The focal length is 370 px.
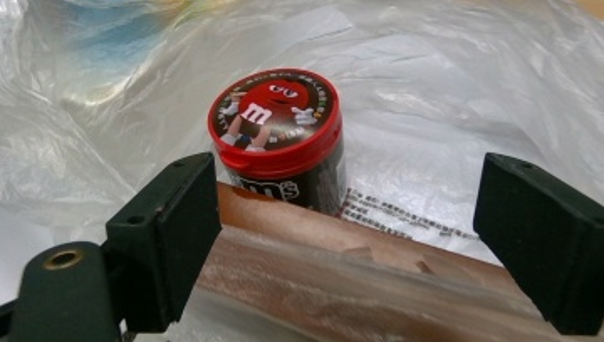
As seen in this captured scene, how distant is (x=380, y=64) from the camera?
247mm

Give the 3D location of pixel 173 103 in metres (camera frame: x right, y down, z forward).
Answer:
(-0.072, -0.038, 0.206)

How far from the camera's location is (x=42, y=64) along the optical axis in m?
0.183

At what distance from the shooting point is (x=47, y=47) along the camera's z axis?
187 millimetres

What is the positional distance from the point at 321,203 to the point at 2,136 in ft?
0.496

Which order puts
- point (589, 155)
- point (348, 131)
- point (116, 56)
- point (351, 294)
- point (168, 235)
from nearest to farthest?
point (168, 235) < point (351, 294) < point (589, 155) < point (116, 56) < point (348, 131)

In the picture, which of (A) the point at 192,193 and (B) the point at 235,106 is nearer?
(A) the point at 192,193

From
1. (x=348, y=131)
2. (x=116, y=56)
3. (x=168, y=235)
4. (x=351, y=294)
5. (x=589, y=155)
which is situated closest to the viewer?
(x=168, y=235)

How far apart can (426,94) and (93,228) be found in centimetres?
21.8

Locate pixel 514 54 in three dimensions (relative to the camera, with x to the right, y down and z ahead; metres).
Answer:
(0.109, -0.060, 0.181)

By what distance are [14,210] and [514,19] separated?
0.836 ft

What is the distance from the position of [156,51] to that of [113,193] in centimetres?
8.3

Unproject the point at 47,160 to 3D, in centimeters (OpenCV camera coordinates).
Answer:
(-11.7, -0.5, 17.0)

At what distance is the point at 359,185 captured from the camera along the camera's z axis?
0.741ft

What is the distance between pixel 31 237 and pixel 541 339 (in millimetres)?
275

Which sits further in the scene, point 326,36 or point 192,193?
point 326,36

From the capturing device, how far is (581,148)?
14.9 centimetres

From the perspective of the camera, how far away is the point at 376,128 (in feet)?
0.837

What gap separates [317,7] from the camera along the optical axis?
21.0 centimetres

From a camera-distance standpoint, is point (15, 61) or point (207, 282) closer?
point (207, 282)

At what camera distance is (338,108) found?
17.0 centimetres

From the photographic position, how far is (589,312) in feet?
0.224

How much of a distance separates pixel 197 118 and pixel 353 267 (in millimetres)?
144
